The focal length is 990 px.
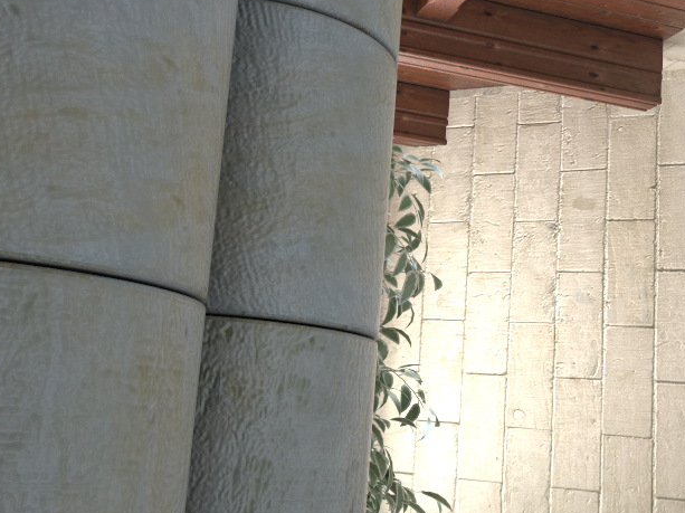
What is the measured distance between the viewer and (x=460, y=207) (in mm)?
6728

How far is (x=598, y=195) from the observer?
20.6 ft

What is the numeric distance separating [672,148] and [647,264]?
0.75 meters

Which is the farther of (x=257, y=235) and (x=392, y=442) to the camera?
(x=392, y=442)

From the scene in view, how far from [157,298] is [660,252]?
19.2ft

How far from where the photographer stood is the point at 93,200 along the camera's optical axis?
0.51 metres

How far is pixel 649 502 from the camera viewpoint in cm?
579

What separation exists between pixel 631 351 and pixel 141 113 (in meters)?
5.82

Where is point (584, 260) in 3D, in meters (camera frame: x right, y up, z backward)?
(1.55, -0.03, -6.24)

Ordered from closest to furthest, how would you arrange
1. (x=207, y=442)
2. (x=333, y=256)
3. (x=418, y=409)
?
(x=207, y=442) → (x=333, y=256) → (x=418, y=409)

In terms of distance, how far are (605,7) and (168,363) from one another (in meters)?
5.25

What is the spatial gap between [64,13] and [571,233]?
6026mm

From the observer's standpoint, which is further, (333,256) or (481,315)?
(481,315)

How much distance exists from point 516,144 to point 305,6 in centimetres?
603

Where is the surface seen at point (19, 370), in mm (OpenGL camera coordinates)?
(-155, -55, -486)

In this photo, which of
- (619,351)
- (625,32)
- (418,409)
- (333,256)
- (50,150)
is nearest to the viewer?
(50,150)

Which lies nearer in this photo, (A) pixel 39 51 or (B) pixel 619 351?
(A) pixel 39 51

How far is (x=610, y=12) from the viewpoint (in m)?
5.43

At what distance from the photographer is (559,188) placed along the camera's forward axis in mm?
6415

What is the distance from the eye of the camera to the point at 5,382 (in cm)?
48

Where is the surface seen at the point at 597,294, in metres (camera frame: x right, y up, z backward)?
(1.61, -0.24, -6.17)

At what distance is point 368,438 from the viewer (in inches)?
30.2

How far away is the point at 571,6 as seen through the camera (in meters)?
5.39
